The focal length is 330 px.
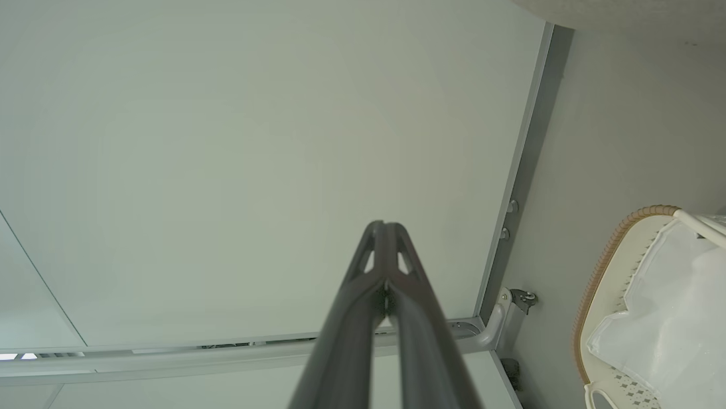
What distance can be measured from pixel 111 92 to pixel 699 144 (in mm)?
977

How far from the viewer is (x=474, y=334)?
1017 millimetres

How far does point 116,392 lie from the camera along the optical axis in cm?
79.7

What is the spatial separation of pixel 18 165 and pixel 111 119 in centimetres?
22.9

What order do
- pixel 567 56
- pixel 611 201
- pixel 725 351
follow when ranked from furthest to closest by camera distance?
pixel 567 56, pixel 611 201, pixel 725 351

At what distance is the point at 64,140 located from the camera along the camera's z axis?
2.120 feet

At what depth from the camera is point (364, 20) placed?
631 millimetres

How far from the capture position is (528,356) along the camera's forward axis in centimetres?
83.2

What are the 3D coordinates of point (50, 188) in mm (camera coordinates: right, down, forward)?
(-659, -33, 683)

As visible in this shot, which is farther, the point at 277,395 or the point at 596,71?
the point at 277,395

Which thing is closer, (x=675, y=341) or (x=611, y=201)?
(x=675, y=341)

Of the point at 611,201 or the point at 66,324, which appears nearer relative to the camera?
the point at 611,201

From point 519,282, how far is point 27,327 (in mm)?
1343

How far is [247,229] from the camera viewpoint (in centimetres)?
78.9

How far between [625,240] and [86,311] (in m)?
1.170

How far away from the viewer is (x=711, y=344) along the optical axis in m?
0.346

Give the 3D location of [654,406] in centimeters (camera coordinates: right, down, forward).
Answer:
(40.7, 28.1, 39.4)

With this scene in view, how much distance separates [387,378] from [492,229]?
49.7 centimetres

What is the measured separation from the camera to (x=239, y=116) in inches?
26.93

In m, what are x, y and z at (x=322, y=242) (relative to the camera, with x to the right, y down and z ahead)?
(-0.103, 0.097, 0.825)

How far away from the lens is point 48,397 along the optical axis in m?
0.765

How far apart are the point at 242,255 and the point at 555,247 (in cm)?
76.7

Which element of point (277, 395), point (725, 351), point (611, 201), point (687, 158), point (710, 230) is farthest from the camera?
point (277, 395)
